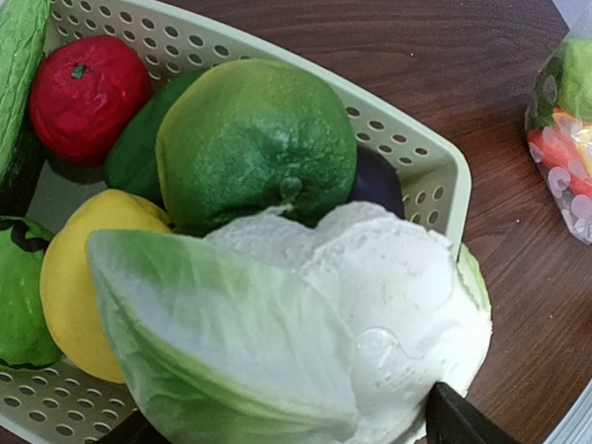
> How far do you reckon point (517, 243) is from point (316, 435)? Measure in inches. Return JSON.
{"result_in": 11.9}
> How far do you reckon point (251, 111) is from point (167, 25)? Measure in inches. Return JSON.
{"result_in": 3.7}
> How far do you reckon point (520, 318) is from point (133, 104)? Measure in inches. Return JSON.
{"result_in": 14.1}
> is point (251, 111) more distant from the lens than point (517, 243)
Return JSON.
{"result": false}
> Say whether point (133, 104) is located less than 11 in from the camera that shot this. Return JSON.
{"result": true}
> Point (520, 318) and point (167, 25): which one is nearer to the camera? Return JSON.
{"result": "point (167, 25)"}
